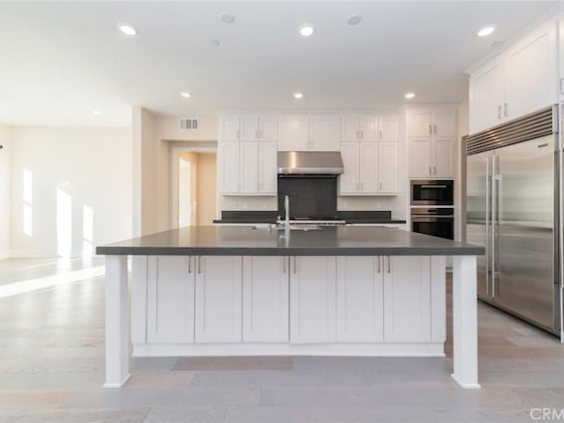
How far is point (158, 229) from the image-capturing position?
5923 mm

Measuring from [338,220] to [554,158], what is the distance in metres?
2.96

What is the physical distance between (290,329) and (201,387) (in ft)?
2.24

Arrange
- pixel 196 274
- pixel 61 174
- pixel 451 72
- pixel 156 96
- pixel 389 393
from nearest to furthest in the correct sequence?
pixel 389 393 → pixel 196 274 → pixel 451 72 → pixel 156 96 → pixel 61 174

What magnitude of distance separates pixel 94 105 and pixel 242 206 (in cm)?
284

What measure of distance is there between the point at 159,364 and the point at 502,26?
12.8ft

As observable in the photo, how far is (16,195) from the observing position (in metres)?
6.69

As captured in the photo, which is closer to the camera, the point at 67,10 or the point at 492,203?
the point at 67,10

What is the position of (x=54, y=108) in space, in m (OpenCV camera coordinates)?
(-3.78, -1.70, 5.42)

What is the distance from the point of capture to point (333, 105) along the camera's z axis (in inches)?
197

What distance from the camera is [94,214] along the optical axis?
22.2 feet

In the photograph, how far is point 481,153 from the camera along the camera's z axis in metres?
3.47

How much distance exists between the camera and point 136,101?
193 inches

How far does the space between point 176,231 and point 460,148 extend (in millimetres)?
4445

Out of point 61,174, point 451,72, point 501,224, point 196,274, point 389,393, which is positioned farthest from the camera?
point 61,174

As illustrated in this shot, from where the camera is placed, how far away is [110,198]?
678 cm

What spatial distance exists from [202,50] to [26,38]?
162 centimetres

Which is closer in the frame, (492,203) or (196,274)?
(196,274)

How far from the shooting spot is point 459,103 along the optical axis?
491cm

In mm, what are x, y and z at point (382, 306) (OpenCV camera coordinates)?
(706, 664, 2250)

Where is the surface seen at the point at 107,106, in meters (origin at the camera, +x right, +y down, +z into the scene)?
(-2.82, -1.69, 5.28)

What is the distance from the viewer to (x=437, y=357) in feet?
7.38

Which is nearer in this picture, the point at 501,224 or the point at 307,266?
the point at 307,266
